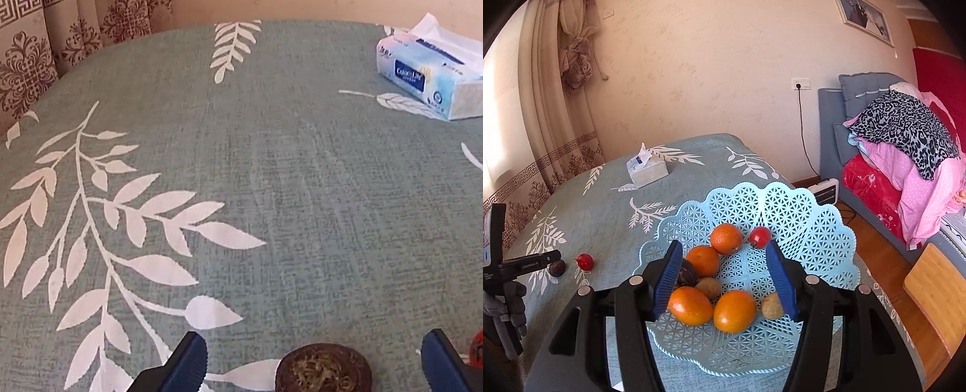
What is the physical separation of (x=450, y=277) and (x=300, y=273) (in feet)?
0.281

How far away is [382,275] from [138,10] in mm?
735

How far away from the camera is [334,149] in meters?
0.249

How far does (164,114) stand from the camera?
1.028 feet

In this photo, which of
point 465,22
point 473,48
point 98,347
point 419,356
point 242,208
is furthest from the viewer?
point 465,22

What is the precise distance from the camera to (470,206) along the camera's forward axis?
197 millimetres

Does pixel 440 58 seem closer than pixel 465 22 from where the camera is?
Yes

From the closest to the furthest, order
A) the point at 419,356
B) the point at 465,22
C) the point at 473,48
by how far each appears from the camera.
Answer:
1. the point at 419,356
2. the point at 473,48
3. the point at 465,22

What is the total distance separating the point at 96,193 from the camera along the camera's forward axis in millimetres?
239

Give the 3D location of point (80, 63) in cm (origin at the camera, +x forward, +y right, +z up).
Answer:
(46.1, -25.7, 20.9)

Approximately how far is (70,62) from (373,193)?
54.1 centimetres

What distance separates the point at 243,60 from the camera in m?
0.389

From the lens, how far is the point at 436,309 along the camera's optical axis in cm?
14.6

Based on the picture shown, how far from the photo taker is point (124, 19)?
0.655 metres

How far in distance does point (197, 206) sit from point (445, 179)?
0.178m

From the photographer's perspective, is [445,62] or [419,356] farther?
[445,62]

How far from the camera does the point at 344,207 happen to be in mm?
206

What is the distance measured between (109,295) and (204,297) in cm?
5.7

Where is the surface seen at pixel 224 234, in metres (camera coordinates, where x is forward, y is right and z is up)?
(0.199, -0.010, -0.022)

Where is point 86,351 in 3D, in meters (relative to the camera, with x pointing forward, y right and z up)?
(0.151, -0.085, -0.075)

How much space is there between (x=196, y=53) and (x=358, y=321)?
38.1 cm

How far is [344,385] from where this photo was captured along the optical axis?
0.110 meters

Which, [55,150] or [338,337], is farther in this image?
[55,150]
